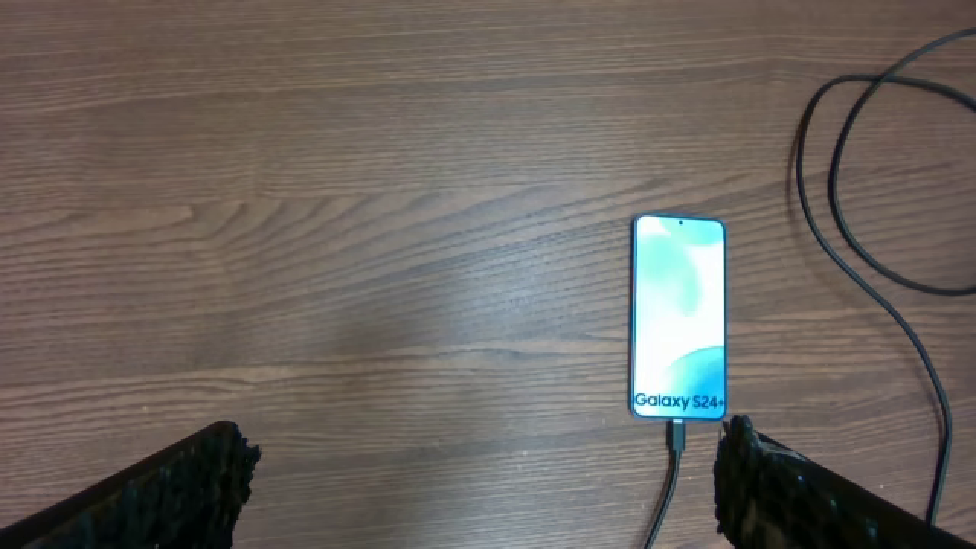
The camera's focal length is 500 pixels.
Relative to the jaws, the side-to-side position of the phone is 14.7cm to the right.
